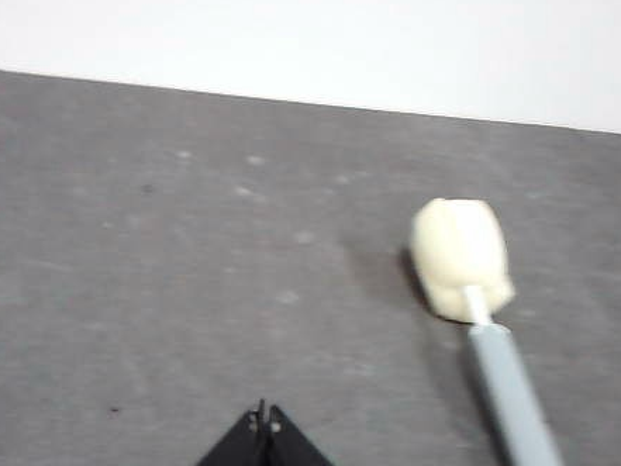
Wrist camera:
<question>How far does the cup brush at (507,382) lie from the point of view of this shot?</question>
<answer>roughly 323 mm</answer>
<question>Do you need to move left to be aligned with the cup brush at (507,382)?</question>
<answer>no</answer>
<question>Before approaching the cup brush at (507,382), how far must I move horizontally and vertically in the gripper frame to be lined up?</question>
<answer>right: 122 mm; down: 81 mm</answer>
